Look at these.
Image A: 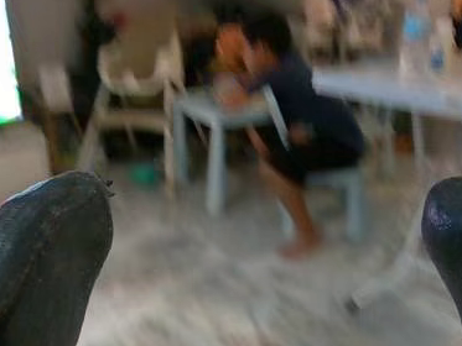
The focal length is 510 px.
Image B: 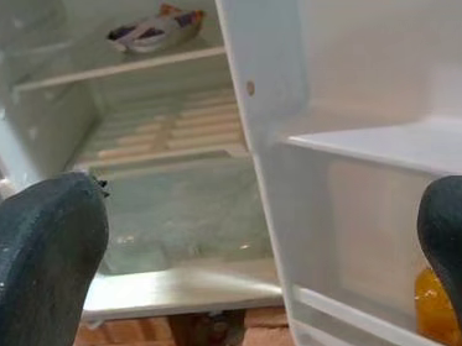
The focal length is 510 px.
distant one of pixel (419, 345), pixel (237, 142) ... pixel (237, 142)
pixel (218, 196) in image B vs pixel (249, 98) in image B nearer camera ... pixel (249, 98) in image B
